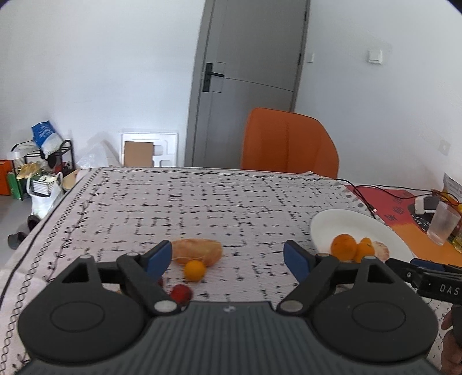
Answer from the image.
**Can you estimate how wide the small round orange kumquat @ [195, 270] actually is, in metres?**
0.026 m.

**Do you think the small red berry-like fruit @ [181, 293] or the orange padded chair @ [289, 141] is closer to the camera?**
The small red berry-like fruit.

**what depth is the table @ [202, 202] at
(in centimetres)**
38.7 cm.

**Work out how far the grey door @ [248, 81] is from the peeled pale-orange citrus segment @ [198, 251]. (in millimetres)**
1619 mm.

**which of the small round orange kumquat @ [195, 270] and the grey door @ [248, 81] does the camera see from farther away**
The grey door.

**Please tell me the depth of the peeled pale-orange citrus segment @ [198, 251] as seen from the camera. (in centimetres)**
24.5 cm.

